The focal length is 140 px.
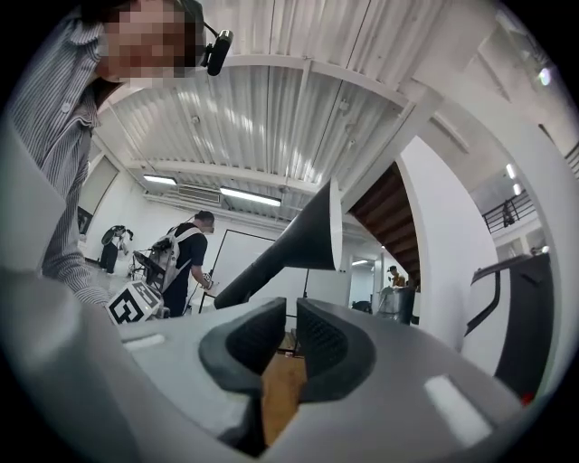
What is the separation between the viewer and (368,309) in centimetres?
92.7

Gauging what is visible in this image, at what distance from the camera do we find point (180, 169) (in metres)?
2.253

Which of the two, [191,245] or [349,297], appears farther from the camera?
[349,297]

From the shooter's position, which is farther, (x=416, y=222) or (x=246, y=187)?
(x=246, y=187)

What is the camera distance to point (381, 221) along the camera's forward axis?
2353 millimetres

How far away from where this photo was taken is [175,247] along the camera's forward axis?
90.8 cm

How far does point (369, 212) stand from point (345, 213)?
1.584 feet

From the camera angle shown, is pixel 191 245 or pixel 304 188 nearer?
pixel 191 245

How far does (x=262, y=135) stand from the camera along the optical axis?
1676 millimetres

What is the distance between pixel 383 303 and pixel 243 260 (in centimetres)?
236.0

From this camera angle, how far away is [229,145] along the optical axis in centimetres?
189.0

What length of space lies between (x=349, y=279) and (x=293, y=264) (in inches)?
154.86

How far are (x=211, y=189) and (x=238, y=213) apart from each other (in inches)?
35.31

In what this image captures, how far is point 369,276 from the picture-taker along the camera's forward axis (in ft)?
13.273

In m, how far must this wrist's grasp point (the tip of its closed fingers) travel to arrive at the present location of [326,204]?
0.121

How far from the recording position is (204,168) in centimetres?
225.8

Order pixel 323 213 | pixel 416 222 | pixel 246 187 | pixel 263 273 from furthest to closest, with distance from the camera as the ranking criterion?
1. pixel 246 187
2. pixel 416 222
3. pixel 263 273
4. pixel 323 213

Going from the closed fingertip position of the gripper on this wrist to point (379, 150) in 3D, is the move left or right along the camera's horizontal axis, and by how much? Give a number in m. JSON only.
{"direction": "right", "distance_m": 1.026}

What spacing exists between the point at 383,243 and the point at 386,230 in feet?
1.019

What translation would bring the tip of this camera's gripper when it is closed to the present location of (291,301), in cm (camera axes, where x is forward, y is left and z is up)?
(145.1, -2.4, -82.7)

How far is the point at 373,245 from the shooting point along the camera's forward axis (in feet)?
12.678

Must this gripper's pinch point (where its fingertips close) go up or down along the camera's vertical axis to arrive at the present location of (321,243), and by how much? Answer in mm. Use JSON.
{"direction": "up", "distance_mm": 36}

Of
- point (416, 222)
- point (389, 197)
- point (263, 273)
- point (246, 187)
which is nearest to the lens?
point (263, 273)

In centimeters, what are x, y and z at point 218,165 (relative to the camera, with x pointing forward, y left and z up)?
(231.5, 139.2, 126.0)

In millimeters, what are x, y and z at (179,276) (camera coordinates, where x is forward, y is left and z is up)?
(938, 942, -394)

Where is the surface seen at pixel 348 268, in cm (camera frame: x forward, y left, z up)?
(364.4, -166.7, -109.2)

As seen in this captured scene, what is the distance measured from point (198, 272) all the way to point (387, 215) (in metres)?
2.891
